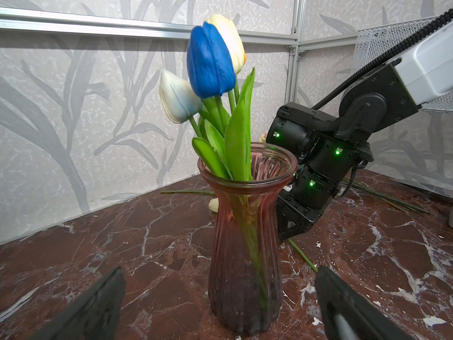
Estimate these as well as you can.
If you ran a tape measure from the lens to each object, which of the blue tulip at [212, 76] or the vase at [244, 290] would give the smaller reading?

the blue tulip

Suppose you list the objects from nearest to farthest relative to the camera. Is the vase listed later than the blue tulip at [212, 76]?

yes

